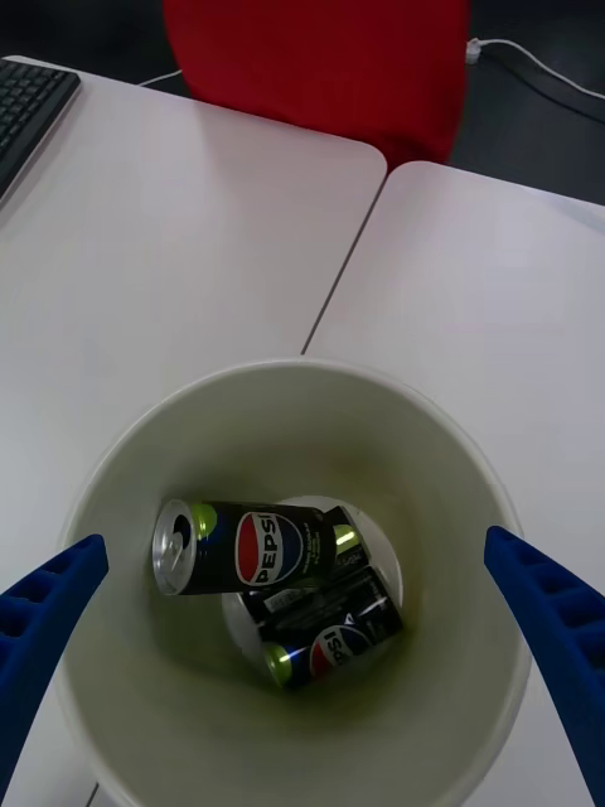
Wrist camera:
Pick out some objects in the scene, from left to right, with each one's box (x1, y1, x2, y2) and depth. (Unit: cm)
- white plastic bucket: [59, 359, 529, 807], 23.8 cm
- black pepsi can: [153, 499, 337, 595], 26.6 cm
- red chair: [164, 0, 468, 169], 52.9 cm
- black pepsi can: [241, 507, 369, 624], 34.8 cm
- black pepsi can: [260, 567, 403, 690], 32.1 cm
- white cable: [466, 38, 605, 101], 178.5 cm

